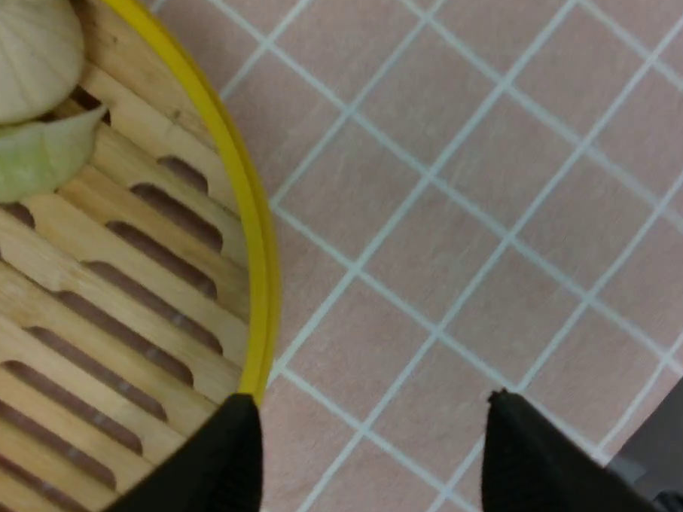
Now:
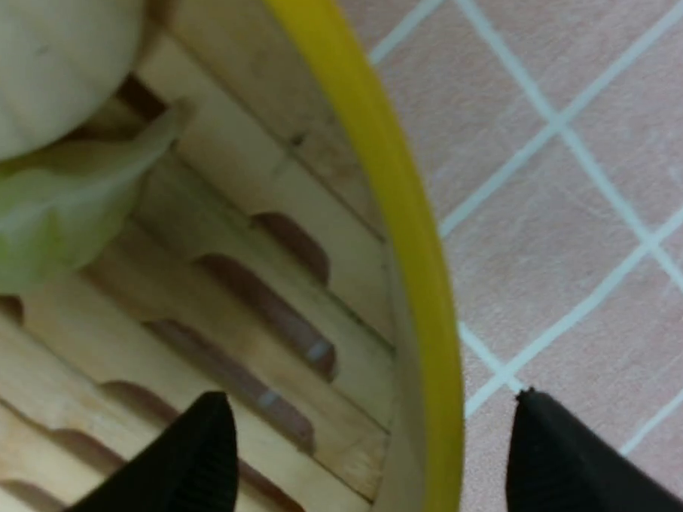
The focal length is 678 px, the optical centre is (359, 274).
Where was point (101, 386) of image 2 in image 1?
[81, 263]
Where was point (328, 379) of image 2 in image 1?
[218, 250]
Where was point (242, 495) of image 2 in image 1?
[175, 328]
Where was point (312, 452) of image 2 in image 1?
[215, 298]
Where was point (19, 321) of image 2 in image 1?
[32, 227]
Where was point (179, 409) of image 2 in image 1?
[128, 276]
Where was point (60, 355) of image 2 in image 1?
[59, 246]
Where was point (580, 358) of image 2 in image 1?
[400, 255]
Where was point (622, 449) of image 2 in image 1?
[445, 319]
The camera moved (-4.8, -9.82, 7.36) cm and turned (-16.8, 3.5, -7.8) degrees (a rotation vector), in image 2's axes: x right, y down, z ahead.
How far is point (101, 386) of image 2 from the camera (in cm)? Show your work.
Match in image 1: (81, 263)
Lens distortion: small
Corrected for the turn = (81, 263) rotated by (16.8, -3.5, 7.8) degrees = (32, 9)
Disparity in y = 9 - 386 = -377 px
Pixels from centre = 9 - 274 = -265 px
Depth = (focal length · move down - pixels from centre · move ahead) / disparity = (678 · (-9.82) - (-265) · 7.36) / (-377) = (-6657.96 - (-1950.4)) / (-377) = -4707.56 / (-377) = 12.5 cm
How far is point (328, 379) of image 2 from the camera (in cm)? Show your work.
Match in image 1: (218, 250)
Lens distortion: small
Corrected for the turn = (218, 250) rotated by (16.8, -3.5, 7.8) degrees = (183, 17)
Disparity in y = 17 - 379 = -362 px
Pixels from centre = 17 - 274 = -257 px
Depth = (focal length · move down - pixels from centre · move ahead) / disparity = (678 · (-9.82) - (-257) · 7.36) / (-362) = (-6657.96 - (-1891.52)) / (-362) = -4766.44 / (-362) = 13.2 cm
